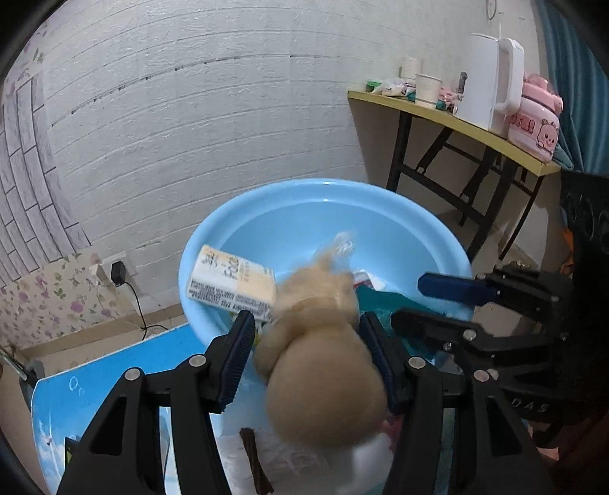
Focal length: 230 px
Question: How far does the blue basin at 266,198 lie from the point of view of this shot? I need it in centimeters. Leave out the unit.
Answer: 26.9

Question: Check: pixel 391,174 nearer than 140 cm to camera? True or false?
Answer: true

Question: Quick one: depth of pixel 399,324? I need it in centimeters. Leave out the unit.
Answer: 12.4

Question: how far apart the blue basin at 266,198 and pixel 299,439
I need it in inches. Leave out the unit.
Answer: 9.8

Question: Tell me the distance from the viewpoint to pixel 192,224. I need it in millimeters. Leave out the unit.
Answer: 655

